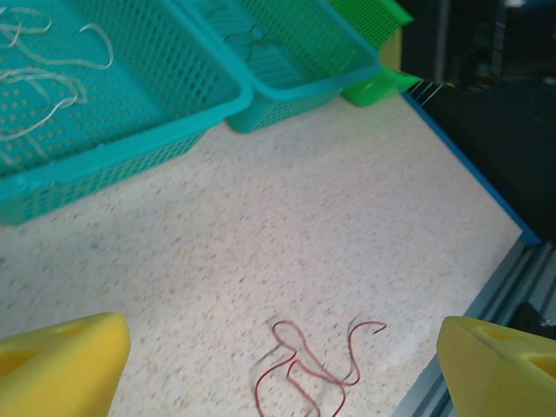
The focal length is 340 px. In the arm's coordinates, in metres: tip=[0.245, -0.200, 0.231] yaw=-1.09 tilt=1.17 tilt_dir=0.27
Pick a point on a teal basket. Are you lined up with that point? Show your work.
Teal basket: pixel (168, 89)
Where the gripper would land if it went straight down: (159, 411)
Gap right in the picture ≈ -0.063 m (measured parallel to the ground, though from here the point appears right of the landing spot)
Gap up in the picture ≈ 0.308 m
Picture right, in the arm's axes = (cos(yaw), sin(yaw)) = (cos(-1.09), sin(-1.09)) = (0.462, -0.887)
Picture up, in the arm's axes = (-sin(yaw), cos(yaw)) = (0.887, 0.462)
Move = gap right · picture right + gap up · picture up = -0.063 · (0.462, -0.887) + 0.308 · (0.887, 0.462) = (0.244, 0.198) m
Goal = tip + move = (0.245, -0.200) + (0.244, 0.198) = (0.489, -0.002) m
Distance to move = √(0.244² + 0.198²) = 0.314 m
Lined up (within 0.02 m)? 0.314 ≥ 0.02, so no
